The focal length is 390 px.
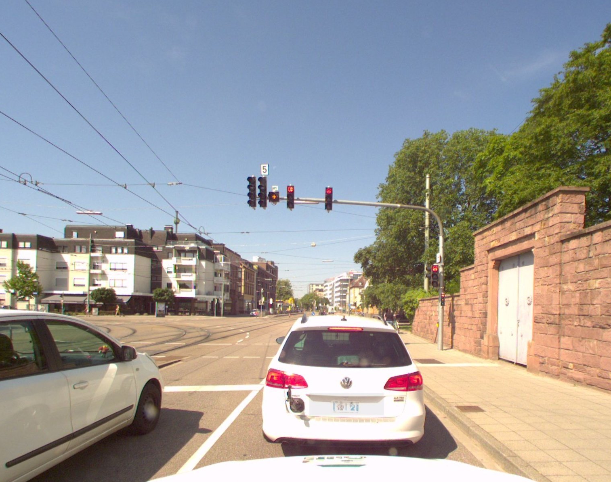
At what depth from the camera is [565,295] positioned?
24.1 feet

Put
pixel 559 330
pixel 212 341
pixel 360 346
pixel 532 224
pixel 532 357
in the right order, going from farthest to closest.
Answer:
pixel 212 341
pixel 532 224
pixel 532 357
pixel 559 330
pixel 360 346

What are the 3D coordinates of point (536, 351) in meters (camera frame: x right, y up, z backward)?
(5.13, -2.39, -8.11)

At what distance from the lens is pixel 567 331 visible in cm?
718

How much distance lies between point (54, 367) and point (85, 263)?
2860 inches

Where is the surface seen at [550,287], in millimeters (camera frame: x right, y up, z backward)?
(5142, -956, -7870)

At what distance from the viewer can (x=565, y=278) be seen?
7.45 meters

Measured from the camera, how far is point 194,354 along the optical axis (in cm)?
1277

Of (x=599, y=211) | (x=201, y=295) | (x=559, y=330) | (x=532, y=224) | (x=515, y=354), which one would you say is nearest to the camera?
(x=559, y=330)

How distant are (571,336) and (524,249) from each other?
111 inches

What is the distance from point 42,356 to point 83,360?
49cm

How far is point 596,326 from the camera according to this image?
638cm

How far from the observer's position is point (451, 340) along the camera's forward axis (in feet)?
47.7

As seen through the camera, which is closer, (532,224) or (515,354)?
(532,224)

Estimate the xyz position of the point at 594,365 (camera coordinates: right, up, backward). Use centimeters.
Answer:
(505, -213, -629)

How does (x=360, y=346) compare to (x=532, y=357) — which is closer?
(x=360, y=346)

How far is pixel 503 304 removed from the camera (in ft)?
35.1

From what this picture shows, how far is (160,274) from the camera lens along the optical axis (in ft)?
239

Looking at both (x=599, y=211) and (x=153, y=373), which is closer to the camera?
(x=153, y=373)

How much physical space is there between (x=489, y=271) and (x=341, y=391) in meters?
9.38

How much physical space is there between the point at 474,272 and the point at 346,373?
1020 centimetres

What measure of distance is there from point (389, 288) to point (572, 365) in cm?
3179

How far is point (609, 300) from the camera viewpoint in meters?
6.13
